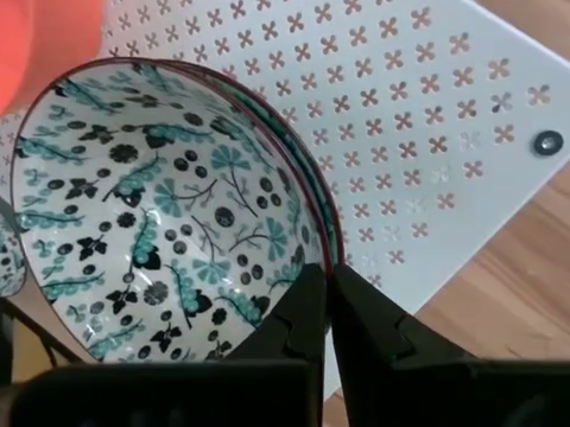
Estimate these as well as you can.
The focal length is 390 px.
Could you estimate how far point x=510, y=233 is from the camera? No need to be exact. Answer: 27 cm
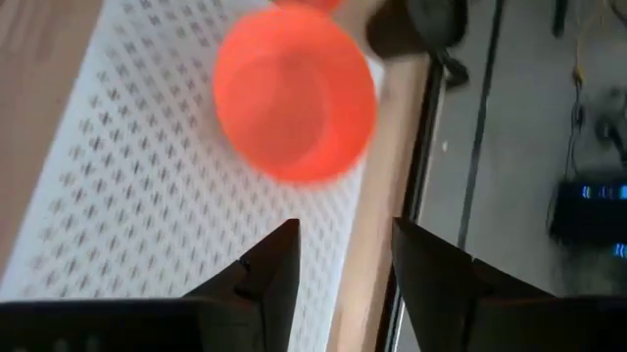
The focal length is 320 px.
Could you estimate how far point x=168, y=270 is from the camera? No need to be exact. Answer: 21 cm
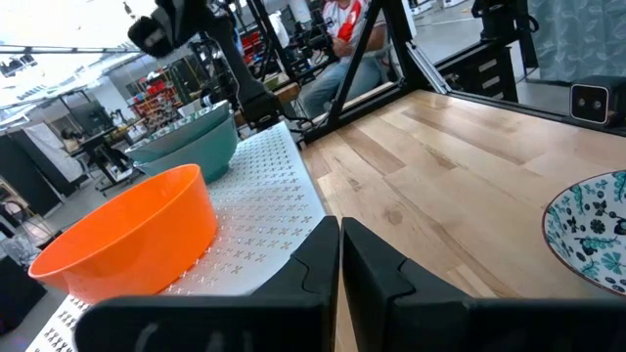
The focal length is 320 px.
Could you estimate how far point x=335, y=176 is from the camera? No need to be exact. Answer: 55 cm
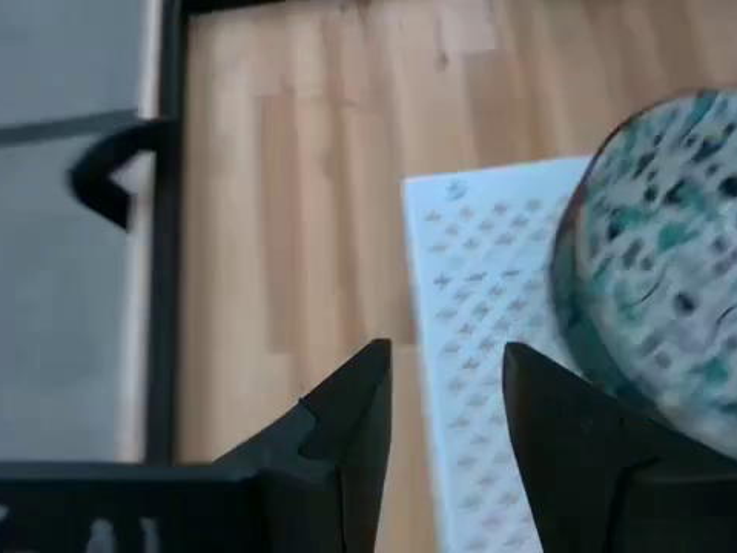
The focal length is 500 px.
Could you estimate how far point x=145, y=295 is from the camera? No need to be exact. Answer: 38 cm
